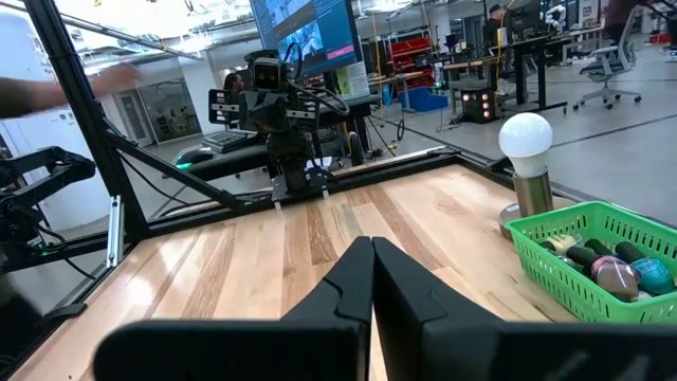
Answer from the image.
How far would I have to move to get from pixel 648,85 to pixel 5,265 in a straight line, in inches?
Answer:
247.5 inches
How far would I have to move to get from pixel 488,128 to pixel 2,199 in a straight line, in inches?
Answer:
164.6 inches
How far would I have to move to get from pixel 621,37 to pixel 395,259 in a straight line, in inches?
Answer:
211.5 inches
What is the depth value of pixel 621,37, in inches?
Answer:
155.4 inches
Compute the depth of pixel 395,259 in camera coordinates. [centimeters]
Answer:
8.6 centimeters
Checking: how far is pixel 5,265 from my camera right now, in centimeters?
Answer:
71.5 centimeters
